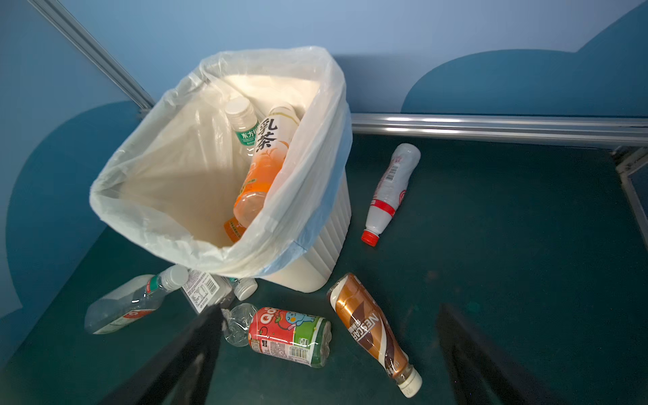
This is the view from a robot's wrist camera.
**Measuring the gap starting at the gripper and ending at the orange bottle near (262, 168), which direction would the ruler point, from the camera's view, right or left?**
left

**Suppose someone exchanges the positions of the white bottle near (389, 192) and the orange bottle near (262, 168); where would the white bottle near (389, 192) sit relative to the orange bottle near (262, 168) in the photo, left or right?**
left

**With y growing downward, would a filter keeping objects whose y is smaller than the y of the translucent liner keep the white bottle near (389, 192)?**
no

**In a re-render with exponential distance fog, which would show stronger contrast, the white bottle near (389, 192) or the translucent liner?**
the translucent liner

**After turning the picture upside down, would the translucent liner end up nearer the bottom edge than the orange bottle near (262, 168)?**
yes

